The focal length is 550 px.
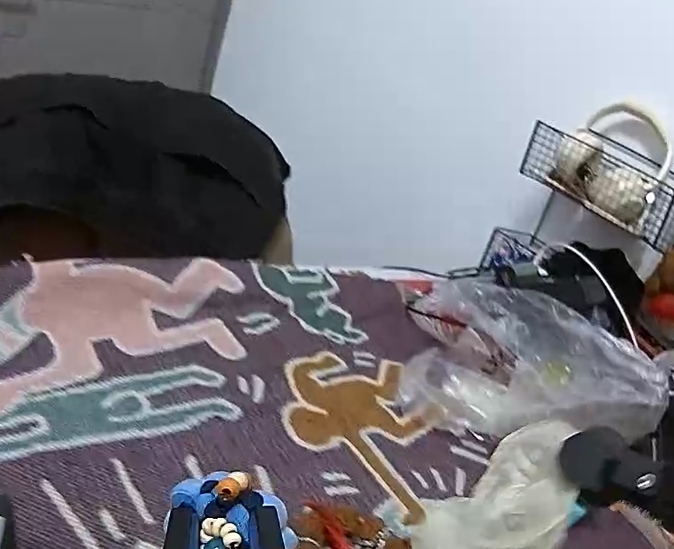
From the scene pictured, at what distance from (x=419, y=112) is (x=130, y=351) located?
3.031ft

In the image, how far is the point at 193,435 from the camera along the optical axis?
34.7 cm

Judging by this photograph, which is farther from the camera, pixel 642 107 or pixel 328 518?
pixel 642 107

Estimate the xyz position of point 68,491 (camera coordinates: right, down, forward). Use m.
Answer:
(-0.152, 0.122, 0.266)

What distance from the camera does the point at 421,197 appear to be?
116.8cm

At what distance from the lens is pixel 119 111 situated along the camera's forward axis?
0.64 metres

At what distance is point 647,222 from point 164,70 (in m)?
1.45

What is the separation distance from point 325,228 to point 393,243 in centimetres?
22.8

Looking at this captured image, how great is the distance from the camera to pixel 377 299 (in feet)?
2.06

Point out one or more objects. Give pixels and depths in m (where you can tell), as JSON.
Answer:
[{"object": "purple cloth", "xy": [126, 403], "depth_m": 0.351}, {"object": "crumpled clear plastic bag", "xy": [523, 359]}, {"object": "clear plastic pouch", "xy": [488, 533]}, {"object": "black garment", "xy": [106, 164], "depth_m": 0.618}, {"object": "blue braided bracelet", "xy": [218, 545]}]

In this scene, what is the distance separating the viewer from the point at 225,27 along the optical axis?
65.90 inches

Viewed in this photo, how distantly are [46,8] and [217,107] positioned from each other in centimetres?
98.7

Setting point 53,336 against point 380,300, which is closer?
point 53,336

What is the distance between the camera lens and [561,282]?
564 mm

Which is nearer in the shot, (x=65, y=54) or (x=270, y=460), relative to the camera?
(x=270, y=460)

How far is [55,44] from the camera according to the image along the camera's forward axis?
1341mm

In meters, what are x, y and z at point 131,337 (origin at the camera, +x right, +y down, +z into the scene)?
(-0.168, 0.050, 0.424)

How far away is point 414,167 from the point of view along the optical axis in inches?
46.32
